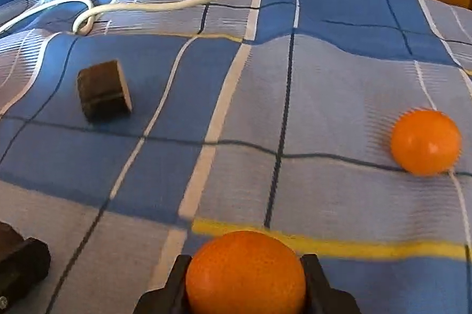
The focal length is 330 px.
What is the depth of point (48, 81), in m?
0.22
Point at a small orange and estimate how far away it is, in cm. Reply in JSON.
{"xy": [425, 141], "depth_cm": 13.6}
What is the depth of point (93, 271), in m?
0.12
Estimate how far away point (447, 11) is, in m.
0.27
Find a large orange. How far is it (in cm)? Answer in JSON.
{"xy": [246, 287], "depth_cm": 8.9}
